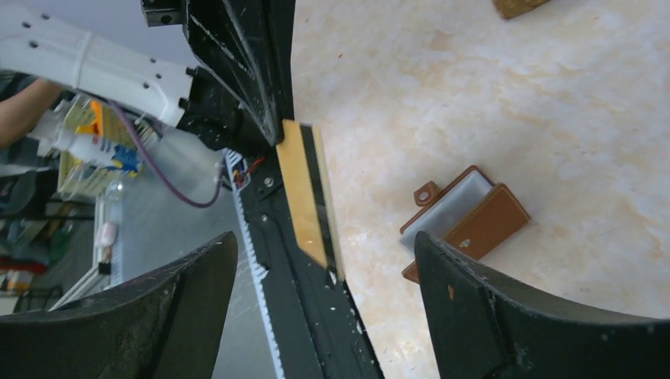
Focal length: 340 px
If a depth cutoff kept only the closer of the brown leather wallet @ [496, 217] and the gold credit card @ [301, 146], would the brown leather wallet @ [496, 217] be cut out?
yes
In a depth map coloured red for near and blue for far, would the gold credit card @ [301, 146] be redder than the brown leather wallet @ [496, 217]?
yes
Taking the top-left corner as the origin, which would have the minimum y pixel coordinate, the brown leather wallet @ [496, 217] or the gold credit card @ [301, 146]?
the gold credit card
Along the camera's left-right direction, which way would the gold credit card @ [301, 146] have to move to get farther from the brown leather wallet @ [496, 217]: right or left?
left
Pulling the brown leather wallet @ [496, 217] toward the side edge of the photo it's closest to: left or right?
right
